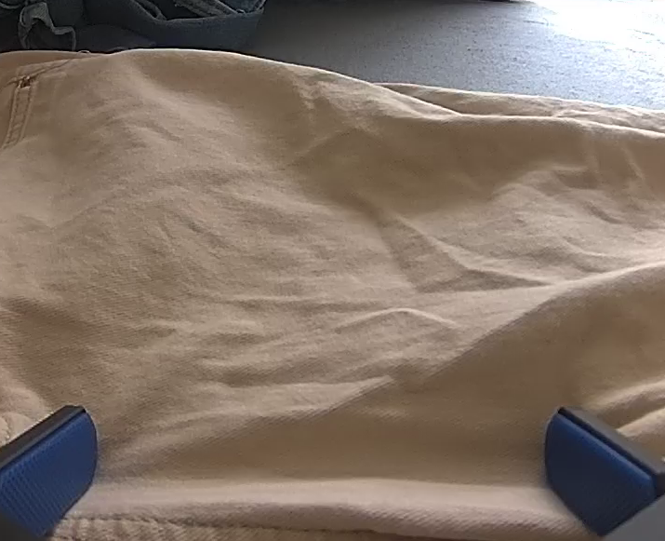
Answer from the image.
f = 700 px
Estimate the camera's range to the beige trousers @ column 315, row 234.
20.7cm
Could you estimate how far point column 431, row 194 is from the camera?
21.8cm
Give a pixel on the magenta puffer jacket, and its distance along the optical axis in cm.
This photo doesn't show any magenta puffer jacket.
